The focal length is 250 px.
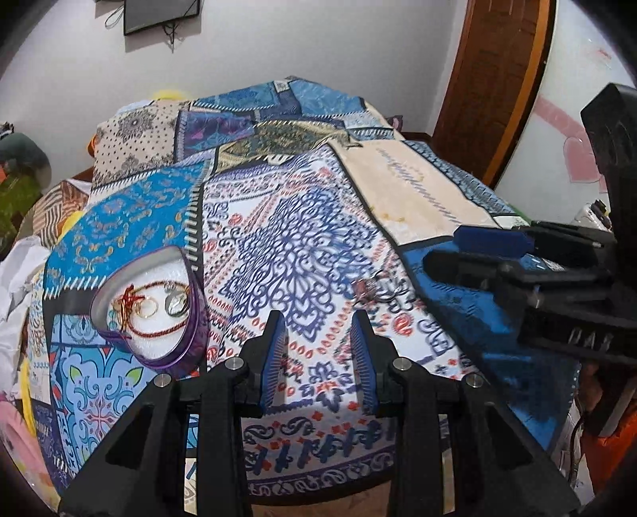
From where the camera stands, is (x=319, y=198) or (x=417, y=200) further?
(x=417, y=200)

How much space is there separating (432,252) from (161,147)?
1.764 feet

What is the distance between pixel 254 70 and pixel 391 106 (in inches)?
42.54

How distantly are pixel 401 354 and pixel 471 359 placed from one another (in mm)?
41

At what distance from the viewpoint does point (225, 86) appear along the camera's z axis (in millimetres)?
1045

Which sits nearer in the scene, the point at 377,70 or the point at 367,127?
the point at 367,127

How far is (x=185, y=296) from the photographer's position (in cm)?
15.8

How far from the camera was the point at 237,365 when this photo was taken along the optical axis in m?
0.077

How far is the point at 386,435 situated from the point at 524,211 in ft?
4.059

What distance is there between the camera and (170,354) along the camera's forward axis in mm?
119

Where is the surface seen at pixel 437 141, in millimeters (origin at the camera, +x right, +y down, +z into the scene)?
(1060, -1034, 1845)

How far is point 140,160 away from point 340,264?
48.5cm

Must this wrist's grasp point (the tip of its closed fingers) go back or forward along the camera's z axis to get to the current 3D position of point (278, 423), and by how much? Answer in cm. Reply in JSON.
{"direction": "back", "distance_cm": 3.7}

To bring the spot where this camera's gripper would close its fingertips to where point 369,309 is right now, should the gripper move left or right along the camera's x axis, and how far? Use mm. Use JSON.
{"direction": "right", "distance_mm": 31}

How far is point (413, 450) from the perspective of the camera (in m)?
0.043

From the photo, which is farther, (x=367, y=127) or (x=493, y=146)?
(x=493, y=146)

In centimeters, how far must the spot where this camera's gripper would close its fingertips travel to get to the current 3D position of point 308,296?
2.1

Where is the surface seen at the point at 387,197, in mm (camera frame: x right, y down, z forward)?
(68, -58, 232)

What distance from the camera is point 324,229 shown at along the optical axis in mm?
179

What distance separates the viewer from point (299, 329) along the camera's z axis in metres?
0.134

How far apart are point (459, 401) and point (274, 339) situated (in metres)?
0.077

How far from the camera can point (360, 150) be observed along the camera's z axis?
0.333 m

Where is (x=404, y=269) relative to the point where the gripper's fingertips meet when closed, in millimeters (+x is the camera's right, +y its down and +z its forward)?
(60, -26, 35)

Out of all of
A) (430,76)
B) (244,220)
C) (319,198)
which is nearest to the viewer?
(319,198)

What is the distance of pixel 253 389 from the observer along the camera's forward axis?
70mm

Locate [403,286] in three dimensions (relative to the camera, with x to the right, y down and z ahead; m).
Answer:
(0.056, 0.020, 0.156)

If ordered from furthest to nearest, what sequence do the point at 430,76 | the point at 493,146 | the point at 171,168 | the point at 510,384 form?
the point at 430,76, the point at 493,146, the point at 171,168, the point at 510,384
